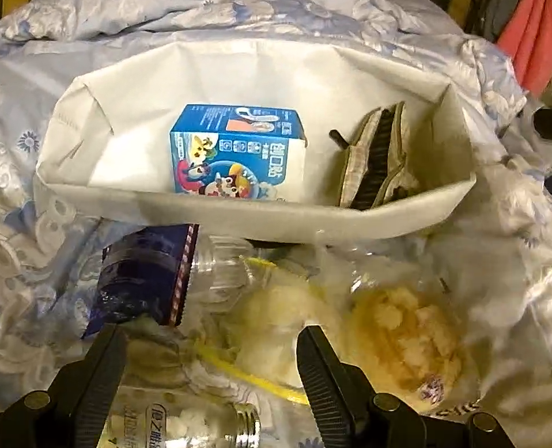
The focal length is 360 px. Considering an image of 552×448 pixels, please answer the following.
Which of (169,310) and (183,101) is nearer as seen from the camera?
(169,310)

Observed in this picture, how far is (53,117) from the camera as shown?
0.24 meters

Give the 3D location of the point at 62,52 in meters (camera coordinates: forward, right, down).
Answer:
(0.392, -0.288, -0.252)

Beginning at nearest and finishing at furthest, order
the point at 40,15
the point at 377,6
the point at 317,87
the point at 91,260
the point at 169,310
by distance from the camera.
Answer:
the point at 169,310, the point at 91,260, the point at 317,87, the point at 40,15, the point at 377,6

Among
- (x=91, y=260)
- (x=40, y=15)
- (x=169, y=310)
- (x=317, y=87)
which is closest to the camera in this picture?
(x=169, y=310)

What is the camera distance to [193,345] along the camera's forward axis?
198 millimetres

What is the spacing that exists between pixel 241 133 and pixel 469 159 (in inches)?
6.78

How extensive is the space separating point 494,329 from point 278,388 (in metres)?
0.17

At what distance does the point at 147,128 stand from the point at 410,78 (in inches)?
9.99

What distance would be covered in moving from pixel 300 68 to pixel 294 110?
0.124ft

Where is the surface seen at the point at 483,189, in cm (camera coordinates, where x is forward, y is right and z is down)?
(29.1, 19.7, -3.4)

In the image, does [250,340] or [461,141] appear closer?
[250,340]

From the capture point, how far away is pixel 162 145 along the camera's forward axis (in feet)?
1.10

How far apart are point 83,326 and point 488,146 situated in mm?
510

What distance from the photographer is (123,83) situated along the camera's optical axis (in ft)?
0.93

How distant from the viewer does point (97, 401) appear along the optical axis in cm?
7.5

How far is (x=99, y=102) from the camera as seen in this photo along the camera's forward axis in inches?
11.19

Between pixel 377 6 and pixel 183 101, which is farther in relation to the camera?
pixel 377 6

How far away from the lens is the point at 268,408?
0.17 metres

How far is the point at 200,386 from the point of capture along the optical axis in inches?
6.86

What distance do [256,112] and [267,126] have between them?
0.03 meters

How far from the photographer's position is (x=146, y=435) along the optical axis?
12.1 centimetres

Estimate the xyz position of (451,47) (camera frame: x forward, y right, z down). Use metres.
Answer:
(0.612, 0.383, -0.364)
